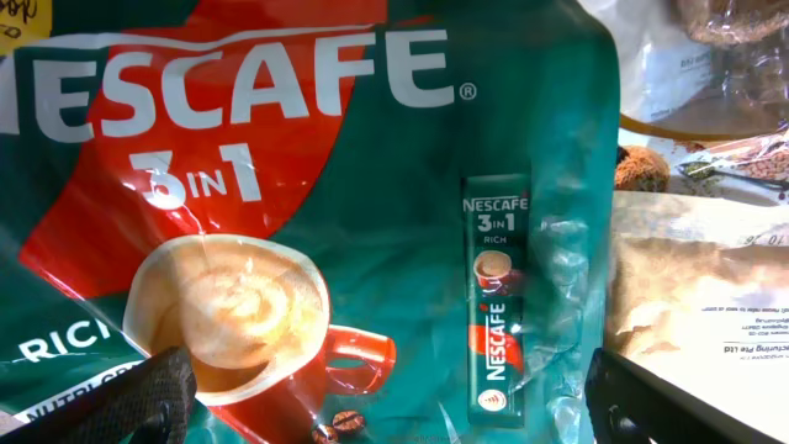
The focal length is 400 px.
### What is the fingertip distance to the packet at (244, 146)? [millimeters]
roughly 63 mm

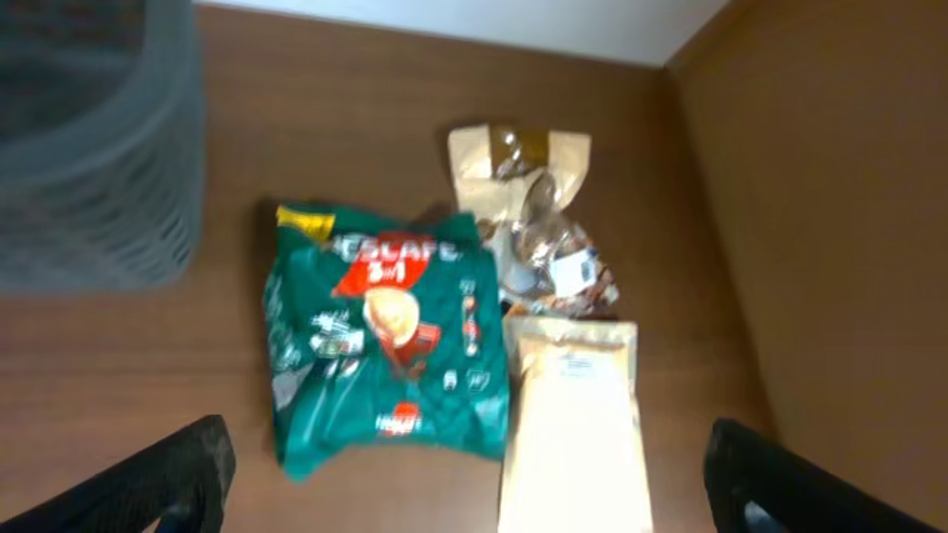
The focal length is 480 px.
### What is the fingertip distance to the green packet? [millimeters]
roughly 325 mm

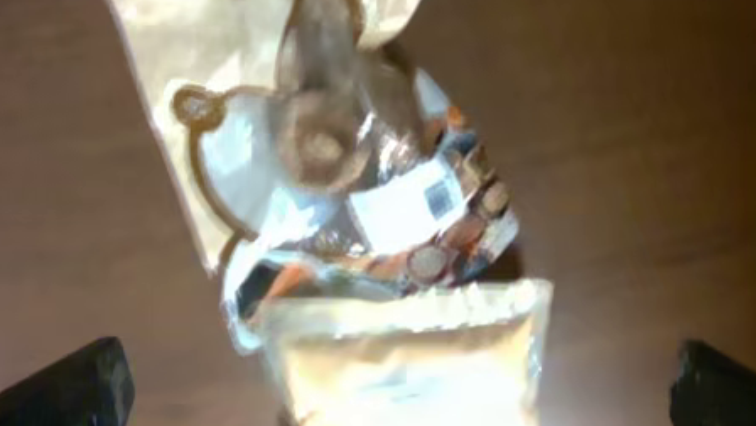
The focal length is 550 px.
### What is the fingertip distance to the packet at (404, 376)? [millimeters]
roughly 192 mm

